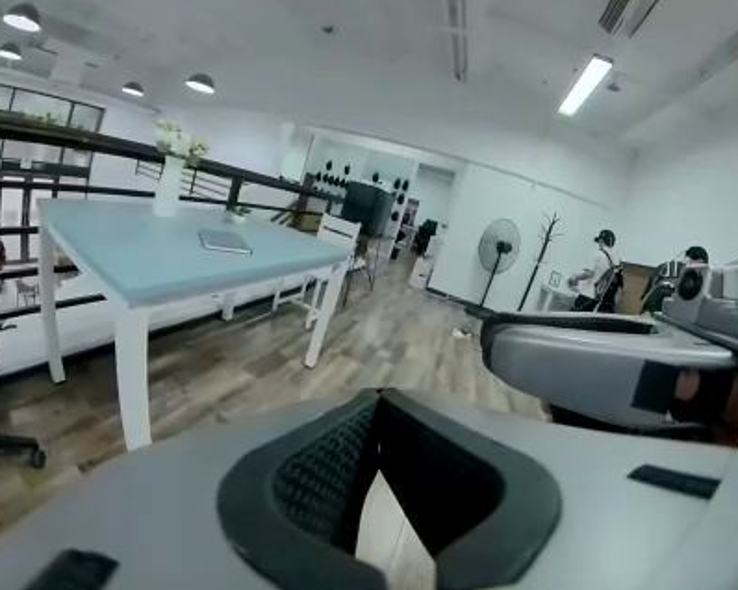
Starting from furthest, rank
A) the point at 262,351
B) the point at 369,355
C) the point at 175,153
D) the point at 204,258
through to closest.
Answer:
1. the point at 369,355
2. the point at 262,351
3. the point at 175,153
4. the point at 204,258

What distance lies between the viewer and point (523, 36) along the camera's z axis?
2132 millimetres

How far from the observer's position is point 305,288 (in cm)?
257.3

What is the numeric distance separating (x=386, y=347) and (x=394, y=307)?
3.383ft

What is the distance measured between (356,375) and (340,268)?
716 mm

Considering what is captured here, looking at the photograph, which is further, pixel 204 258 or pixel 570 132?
pixel 570 132

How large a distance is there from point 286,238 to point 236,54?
17.994ft

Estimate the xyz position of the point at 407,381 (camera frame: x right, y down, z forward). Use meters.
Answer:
(0.253, 0.587, 1.884)

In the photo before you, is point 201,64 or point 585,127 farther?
point 201,64

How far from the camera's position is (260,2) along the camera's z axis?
2501mm

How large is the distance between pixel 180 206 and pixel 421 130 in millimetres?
3755

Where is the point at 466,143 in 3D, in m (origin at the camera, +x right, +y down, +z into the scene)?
(1.456, -2.210, 3.625)

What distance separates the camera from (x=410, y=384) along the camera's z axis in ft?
6.074

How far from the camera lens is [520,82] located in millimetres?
3068

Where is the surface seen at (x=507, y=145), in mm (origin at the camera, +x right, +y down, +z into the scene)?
(2036, -2131, 3456)

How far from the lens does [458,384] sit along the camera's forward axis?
79.12 inches

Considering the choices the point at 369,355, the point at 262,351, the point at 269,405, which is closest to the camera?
the point at 269,405

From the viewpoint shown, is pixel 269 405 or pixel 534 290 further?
pixel 534 290

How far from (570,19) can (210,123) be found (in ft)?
21.141

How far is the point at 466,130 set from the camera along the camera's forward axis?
3.579 m

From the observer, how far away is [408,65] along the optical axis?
3551mm

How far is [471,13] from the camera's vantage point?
2019 mm

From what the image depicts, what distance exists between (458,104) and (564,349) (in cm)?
464.5
